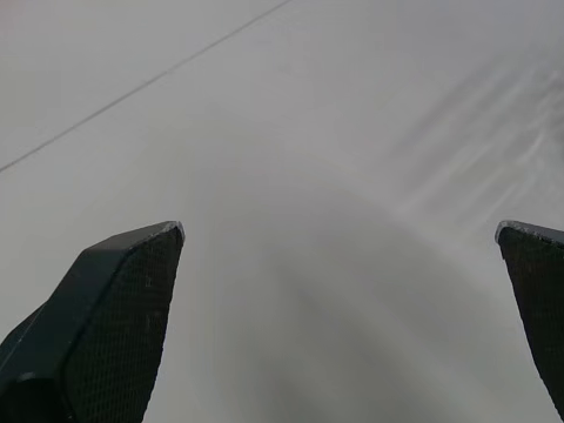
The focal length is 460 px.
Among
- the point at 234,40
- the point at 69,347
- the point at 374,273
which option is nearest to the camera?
the point at 69,347

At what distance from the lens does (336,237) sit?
0.736 feet

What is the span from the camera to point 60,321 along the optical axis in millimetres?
62

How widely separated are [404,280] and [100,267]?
0.161 meters

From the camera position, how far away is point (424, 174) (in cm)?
24.6

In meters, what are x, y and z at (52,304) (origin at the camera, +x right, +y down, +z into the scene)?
(-0.032, 0.013, 0.065)

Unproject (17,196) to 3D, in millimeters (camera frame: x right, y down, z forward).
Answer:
(-141, -8, 250)

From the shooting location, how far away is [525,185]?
239 mm

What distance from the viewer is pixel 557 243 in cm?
7.8

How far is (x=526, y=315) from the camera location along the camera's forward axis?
89mm

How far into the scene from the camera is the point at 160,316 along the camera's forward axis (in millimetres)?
87

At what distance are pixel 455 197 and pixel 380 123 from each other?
63mm

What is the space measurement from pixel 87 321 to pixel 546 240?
7.7 cm

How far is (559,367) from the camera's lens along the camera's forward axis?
77mm

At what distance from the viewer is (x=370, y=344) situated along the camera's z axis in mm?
185

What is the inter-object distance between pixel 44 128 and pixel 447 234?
23.7 centimetres

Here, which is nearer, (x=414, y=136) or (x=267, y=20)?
(x=414, y=136)

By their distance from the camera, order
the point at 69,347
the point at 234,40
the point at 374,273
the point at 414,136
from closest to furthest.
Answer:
the point at 69,347 < the point at 374,273 < the point at 414,136 < the point at 234,40

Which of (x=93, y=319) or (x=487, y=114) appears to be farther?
(x=487, y=114)

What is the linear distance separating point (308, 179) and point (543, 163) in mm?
129

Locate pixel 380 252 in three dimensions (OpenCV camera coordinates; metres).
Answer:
(0.047, 0.019, 0.219)

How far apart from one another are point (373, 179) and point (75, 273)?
193 mm
